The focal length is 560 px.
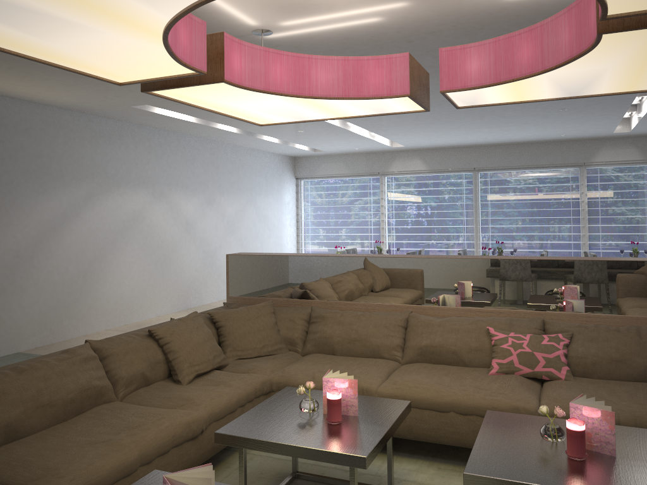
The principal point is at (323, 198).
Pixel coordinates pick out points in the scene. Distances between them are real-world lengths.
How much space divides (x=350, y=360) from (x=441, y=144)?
671cm

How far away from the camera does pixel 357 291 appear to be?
3.90 meters

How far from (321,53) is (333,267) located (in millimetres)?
1581

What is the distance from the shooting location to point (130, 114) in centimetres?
645

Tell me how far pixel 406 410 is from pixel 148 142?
5.72 metres

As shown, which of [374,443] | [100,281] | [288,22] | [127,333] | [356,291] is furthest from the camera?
[100,281]

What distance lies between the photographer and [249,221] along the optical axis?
31.6 ft

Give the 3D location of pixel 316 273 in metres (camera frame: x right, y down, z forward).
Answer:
(-0.05, 0.54, 4.03)

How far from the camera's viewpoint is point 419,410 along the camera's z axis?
2.86m

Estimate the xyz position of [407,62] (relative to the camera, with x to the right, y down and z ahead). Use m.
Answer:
(0.43, -0.69, 2.84)

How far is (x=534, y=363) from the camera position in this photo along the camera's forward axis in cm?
302

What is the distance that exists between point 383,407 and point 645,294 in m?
1.76

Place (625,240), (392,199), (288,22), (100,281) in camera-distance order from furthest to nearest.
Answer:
(392,199)
(625,240)
(100,281)
(288,22)

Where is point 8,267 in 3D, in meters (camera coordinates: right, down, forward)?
(-3.06, 0.67, 5.42)

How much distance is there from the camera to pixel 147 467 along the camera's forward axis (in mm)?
2274

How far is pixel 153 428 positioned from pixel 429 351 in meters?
1.65

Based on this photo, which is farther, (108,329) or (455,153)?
(455,153)

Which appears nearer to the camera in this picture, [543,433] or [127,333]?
[543,433]

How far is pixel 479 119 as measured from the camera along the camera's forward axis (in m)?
7.10

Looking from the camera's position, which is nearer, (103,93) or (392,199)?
(103,93)

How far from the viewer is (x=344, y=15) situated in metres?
3.37

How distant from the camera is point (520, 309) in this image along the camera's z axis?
11.4ft

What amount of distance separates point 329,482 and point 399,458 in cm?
47
